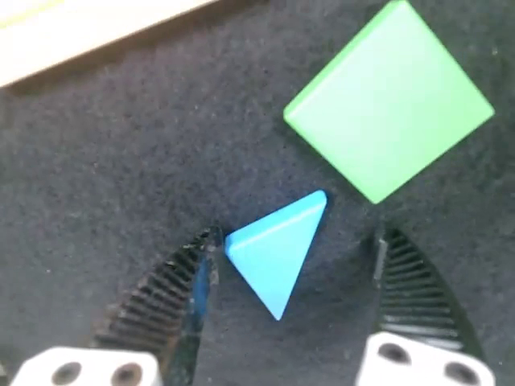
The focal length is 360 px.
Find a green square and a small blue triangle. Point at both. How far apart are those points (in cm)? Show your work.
Green square: pixel (390, 144), depth ≈ 9.3 cm
Small blue triangle: pixel (273, 254), depth ≈ 11.1 cm
Gap in the image plane ≈ 4.2 cm
Depth gap = 11.1 − 9.3 = 1.8 cm
Distance = √(gap in the image plane² + depth gap²) = √(4.2² + 1.8²) = 4.6 cm
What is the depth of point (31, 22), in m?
0.086
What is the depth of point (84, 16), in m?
0.085
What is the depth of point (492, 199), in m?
0.108
